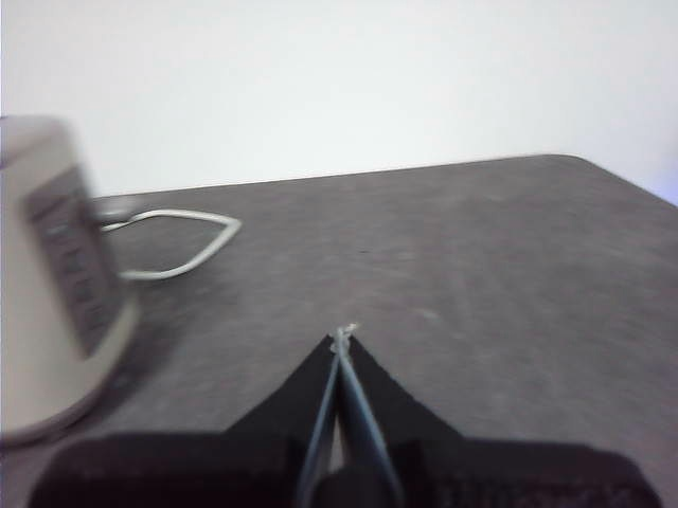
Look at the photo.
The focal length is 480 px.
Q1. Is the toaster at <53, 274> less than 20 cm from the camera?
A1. Nope.

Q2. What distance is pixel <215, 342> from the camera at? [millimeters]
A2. 385

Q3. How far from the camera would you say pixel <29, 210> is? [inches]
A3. 10.2

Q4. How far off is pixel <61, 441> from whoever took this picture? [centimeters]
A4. 30.1

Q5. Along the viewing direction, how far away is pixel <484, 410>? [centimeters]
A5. 30.1

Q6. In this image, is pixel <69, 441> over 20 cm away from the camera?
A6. Yep.

